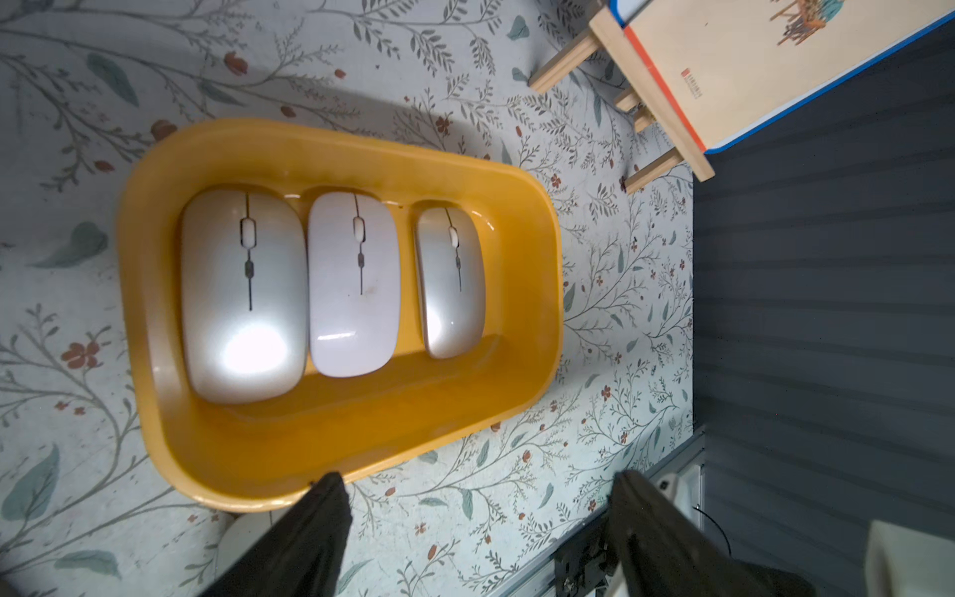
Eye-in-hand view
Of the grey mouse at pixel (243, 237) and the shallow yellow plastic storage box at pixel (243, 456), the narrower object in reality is the grey mouse.
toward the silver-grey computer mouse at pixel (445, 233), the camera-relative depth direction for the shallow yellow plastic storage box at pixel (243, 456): farther
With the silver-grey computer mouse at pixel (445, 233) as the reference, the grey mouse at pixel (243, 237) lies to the left in the picture.
